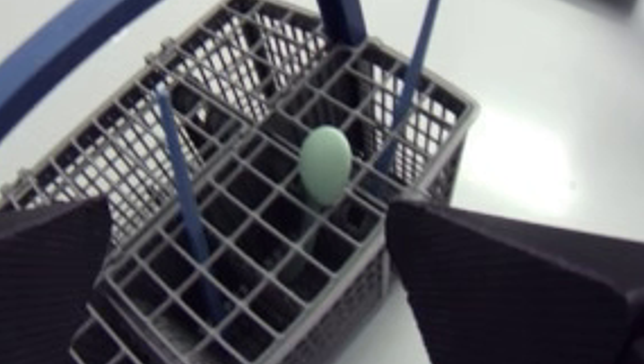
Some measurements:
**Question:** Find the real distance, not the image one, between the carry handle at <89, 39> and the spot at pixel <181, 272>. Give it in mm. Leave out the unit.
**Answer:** 110

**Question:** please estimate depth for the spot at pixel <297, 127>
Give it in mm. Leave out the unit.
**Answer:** 214

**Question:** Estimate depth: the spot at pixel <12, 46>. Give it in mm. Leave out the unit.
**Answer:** 448

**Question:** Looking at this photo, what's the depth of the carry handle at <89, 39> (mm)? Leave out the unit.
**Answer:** 118

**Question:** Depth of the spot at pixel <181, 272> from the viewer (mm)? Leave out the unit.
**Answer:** 201

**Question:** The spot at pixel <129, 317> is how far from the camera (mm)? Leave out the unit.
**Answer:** 183

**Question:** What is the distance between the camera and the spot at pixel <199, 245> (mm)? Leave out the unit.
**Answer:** 194

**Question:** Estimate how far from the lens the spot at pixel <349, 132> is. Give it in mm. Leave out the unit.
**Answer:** 234

